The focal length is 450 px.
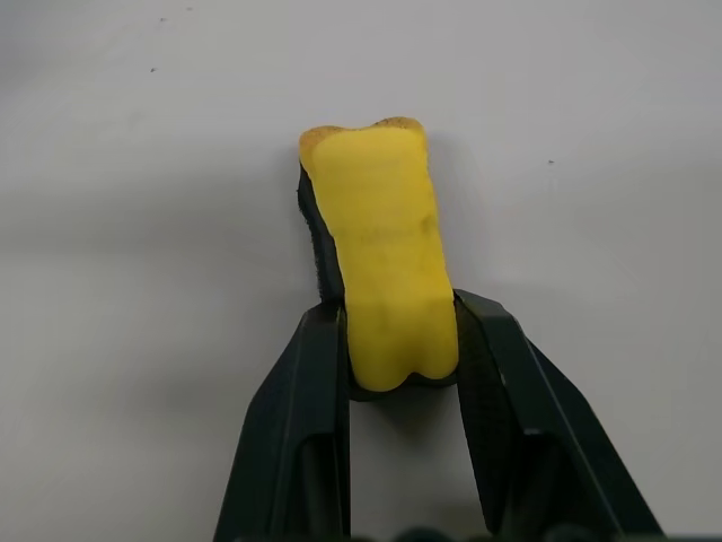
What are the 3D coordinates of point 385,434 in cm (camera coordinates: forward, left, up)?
(10.0, -0.7, -3.7)

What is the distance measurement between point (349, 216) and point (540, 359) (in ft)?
0.151

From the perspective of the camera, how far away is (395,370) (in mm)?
89

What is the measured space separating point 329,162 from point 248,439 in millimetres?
58

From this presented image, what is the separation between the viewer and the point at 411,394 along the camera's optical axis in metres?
0.104

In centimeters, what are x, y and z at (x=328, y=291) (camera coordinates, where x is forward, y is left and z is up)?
(10.1, 0.6, -0.5)

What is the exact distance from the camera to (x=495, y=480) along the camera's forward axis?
6.9cm

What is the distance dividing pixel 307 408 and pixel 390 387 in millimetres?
29

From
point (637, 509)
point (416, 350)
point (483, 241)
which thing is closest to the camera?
point (637, 509)

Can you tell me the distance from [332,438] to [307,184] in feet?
0.205

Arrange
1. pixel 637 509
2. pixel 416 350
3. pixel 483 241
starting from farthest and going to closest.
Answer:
pixel 483 241
pixel 416 350
pixel 637 509

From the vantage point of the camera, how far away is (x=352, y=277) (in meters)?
0.091

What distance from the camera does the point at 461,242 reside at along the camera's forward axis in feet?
0.394

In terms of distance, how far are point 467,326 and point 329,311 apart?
2.7 cm

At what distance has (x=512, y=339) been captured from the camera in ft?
0.241

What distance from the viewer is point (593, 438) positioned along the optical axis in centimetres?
6.2

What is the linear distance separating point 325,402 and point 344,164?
52 millimetres

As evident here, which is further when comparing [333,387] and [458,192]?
[458,192]

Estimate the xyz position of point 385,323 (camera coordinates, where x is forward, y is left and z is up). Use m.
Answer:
(0.088, -0.006, -0.010)

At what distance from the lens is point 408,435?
99 mm

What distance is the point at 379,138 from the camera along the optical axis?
3.78 inches

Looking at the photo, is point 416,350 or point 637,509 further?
point 416,350

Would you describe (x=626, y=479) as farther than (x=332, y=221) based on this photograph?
No
